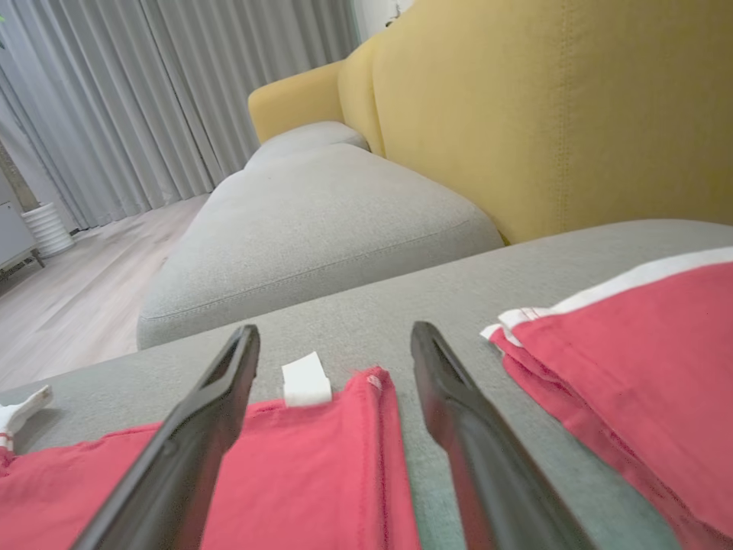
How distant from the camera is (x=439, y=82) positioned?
0.73m

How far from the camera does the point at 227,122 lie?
3.28 meters

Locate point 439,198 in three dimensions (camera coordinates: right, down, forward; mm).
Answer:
(112, -119, 612)

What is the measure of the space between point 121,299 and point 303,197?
4.132ft

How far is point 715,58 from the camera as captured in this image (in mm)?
407

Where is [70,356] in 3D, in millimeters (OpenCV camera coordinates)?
(-1008, 274, 1160)

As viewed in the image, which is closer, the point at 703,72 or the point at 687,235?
the point at 687,235

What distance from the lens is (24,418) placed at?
0.802 ft

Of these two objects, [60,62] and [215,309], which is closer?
[215,309]

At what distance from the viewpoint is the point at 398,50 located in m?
0.98

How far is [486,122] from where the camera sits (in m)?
0.58

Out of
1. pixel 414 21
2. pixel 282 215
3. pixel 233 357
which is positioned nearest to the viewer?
pixel 233 357

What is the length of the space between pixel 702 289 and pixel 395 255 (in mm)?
362

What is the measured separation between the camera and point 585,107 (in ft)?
1.42

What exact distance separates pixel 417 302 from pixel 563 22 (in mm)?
338

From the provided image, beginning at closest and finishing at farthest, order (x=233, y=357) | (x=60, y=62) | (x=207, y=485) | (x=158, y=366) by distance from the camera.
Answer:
(x=207, y=485) → (x=233, y=357) → (x=158, y=366) → (x=60, y=62)

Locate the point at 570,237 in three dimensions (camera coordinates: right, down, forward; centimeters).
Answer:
(19.2, -3.4, 37.7)

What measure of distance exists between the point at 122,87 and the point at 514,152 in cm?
363.3

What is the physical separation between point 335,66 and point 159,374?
2673 mm

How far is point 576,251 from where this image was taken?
33.3 cm

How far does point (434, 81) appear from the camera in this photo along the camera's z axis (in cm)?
75.4

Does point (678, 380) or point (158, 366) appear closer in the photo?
point (678, 380)

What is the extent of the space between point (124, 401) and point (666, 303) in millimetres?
331
